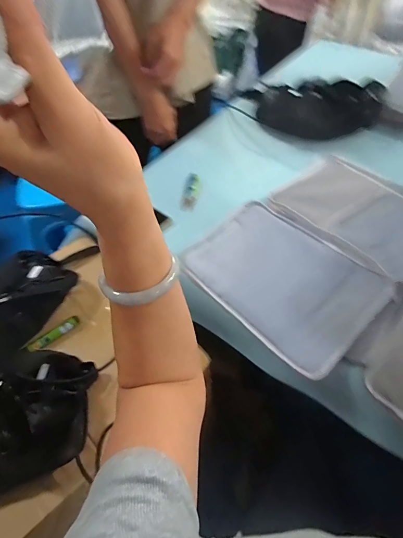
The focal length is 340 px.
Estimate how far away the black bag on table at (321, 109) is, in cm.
97.1
